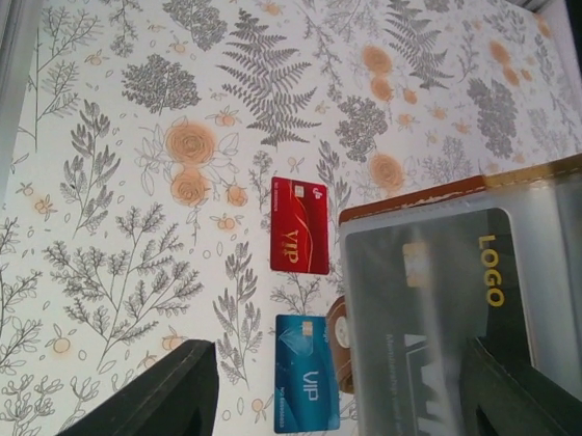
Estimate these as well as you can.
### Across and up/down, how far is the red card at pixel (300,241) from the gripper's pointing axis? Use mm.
38 to the left, 124 down

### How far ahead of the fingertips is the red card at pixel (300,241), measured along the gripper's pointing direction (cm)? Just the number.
26.2

